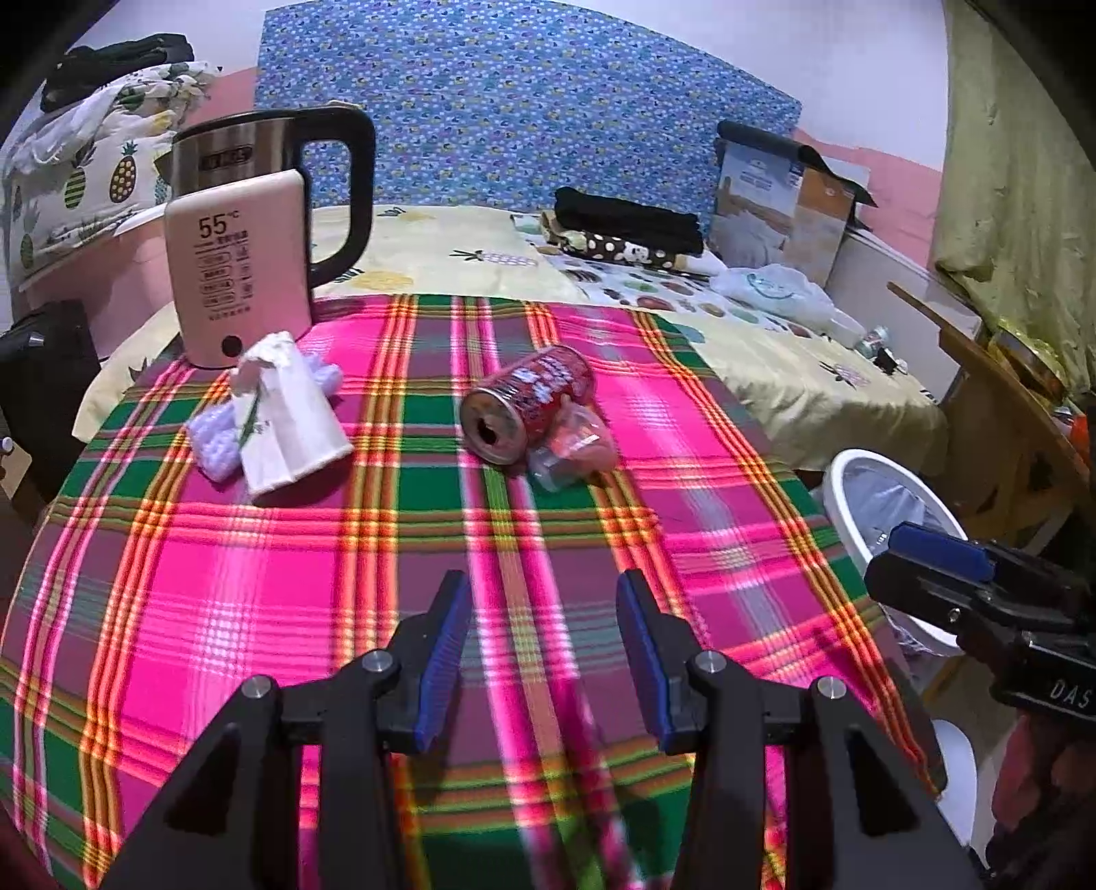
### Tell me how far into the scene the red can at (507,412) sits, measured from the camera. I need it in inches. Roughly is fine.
9

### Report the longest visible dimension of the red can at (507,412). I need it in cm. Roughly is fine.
9

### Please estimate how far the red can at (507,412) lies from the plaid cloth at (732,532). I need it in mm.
156

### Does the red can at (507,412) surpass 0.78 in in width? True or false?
True.

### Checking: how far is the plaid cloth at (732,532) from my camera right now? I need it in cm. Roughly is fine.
24

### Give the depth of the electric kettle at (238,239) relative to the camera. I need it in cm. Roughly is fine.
22

